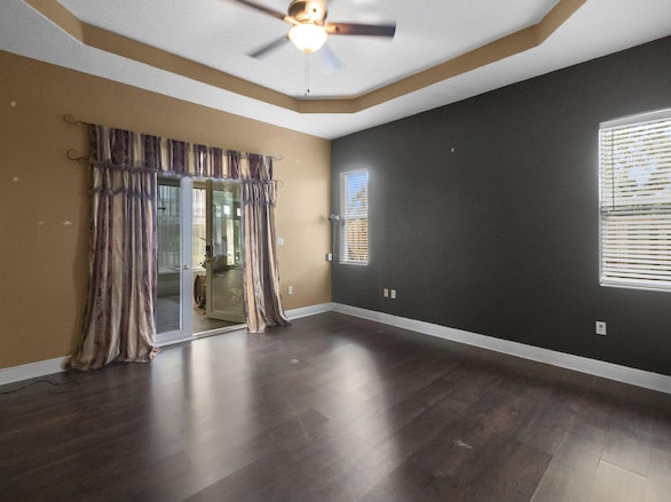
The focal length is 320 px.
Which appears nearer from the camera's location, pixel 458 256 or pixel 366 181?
pixel 458 256

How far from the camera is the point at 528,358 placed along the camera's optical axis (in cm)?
350

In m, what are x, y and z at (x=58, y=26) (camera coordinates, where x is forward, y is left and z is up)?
(2.64, 2.22, 1.80)

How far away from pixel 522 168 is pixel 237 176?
357 centimetres

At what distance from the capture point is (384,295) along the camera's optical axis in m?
5.05

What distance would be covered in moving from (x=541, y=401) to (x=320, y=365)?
1996 mm

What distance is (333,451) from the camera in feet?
6.68

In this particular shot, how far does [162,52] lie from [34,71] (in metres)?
1.17

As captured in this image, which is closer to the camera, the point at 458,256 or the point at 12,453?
the point at 12,453

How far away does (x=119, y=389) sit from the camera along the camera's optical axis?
2.91 m

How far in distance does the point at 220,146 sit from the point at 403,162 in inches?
102

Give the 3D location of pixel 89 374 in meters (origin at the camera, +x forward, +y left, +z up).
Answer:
(3.25, 2.42, -1.22)

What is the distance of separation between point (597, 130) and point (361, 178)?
3.13m

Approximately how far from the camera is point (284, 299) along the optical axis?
207 inches

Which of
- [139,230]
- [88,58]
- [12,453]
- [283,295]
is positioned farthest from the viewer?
[283,295]

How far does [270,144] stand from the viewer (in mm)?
4993

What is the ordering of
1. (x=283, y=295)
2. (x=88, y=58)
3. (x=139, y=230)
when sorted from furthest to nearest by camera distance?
1. (x=283, y=295)
2. (x=139, y=230)
3. (x=88, y=58)

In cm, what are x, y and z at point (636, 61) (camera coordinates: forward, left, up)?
(286, -269, 170)

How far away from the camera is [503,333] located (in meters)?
3.72

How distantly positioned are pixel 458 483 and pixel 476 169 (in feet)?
10.9

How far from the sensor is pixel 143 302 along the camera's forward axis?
12.1ft

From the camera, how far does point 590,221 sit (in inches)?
122

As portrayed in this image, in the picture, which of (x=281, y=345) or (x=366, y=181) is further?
(x=366, y=181)
